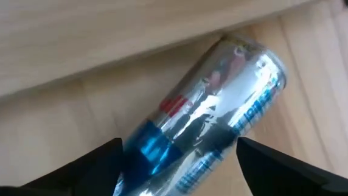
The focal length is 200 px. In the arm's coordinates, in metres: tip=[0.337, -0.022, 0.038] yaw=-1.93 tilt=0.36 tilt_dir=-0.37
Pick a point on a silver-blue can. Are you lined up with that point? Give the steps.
Silver-blue can: pixel (204, 115)
Where the gripper would land: (182, 144)
Gap right in the image ≈ 0.011 m
Gap up in the image ≈ 0.016 m
Image right, in the arm's axes = (cos(yaw), sin(yaw)) = (cos(-1.93), sin(-1.93)) = (-0.352, -0.936)
Image up, in the arm's axes = (-sin(yaw), cos(yaw)) = (0.936, -0.352)
Move = gap right * image right + gap up * image up = 0.011 * (-0.352, -0.936) + 0.016 * (0.936, -0.352) = (0.011, -0.016) m
New position = tip + move = (0.337, -0.022) + (0.011, -0.016) = (0.348, -0.038) m
Distance to move = sqrt(0.011^2 + (-0.016)^2) = 0.019 m
Lined up (within 0.02 m)? 0.019 < 0.02, so yes
